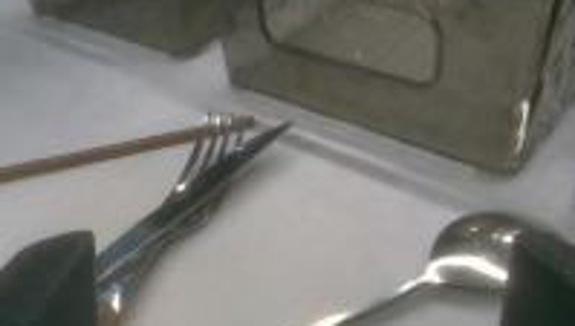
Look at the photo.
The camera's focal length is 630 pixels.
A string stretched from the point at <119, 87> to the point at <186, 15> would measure 52 mm.
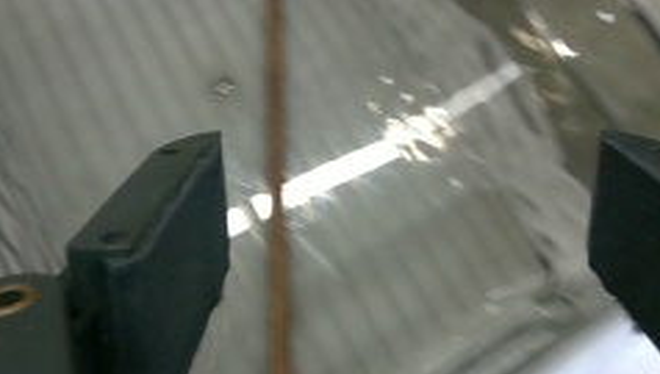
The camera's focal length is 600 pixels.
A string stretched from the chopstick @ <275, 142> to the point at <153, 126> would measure 45 mm.
